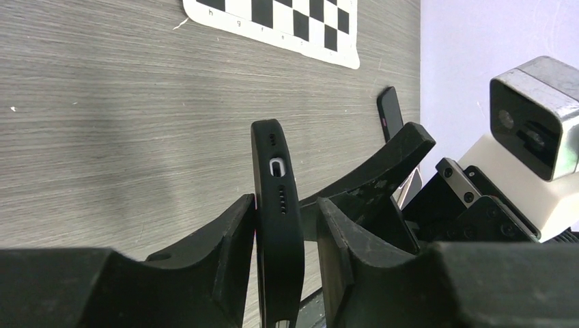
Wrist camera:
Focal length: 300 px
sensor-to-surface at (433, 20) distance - 763 mm
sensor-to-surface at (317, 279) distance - 483 mm
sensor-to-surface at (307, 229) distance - 200 mm
